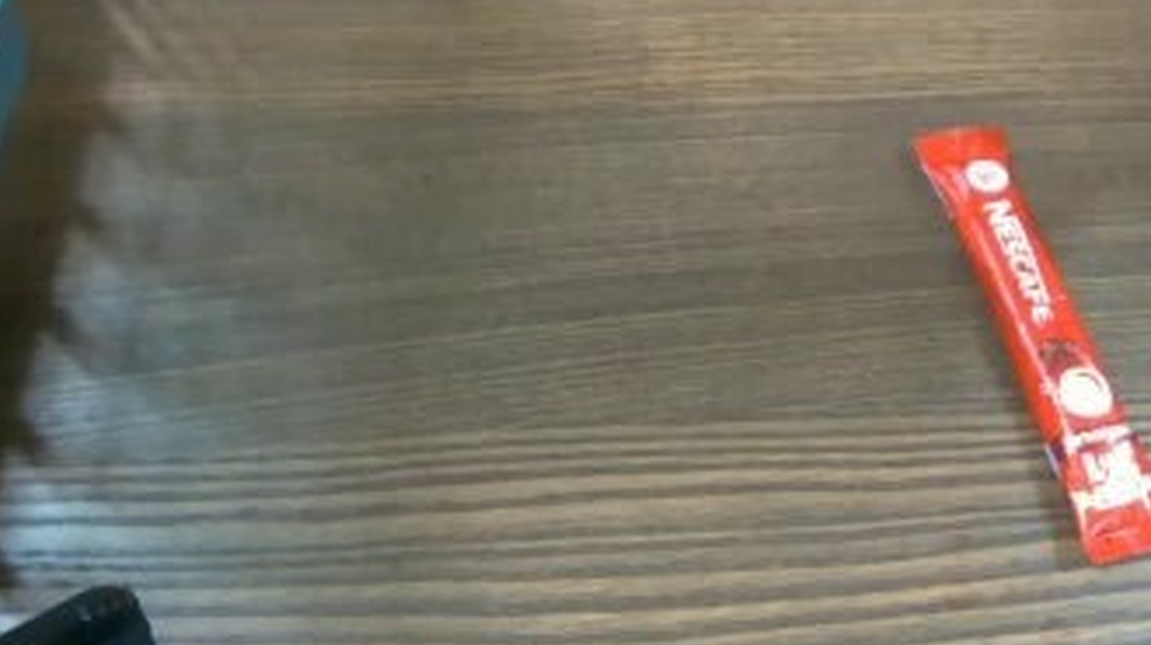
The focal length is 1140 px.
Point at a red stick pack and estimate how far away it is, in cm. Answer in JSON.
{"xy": [1128, 507], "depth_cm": 34.4}
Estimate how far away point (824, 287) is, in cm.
37.6
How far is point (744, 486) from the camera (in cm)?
34.0
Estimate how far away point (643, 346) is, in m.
0.358
